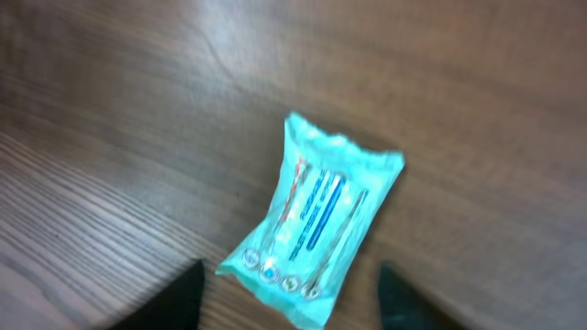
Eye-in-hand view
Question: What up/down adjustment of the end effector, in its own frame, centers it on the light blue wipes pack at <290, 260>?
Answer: 6.5 centimeters down

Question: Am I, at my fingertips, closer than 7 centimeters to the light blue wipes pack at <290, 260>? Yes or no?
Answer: no

